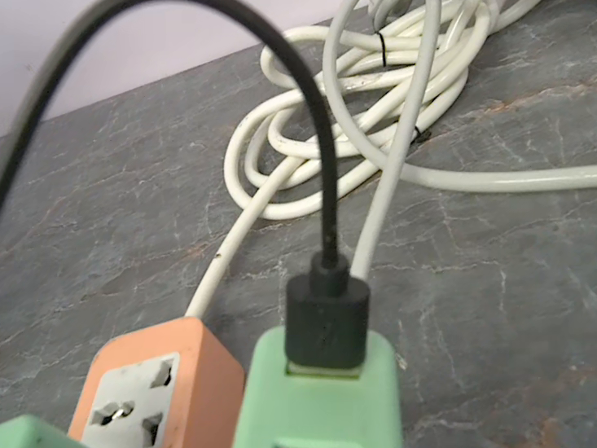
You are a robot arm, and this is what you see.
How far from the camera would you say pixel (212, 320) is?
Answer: 0.244 meters
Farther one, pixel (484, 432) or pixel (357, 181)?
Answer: pixel (357, 181)
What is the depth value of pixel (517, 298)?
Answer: 0.186 meters
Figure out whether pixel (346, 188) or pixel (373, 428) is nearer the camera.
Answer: pixel (373, 428)
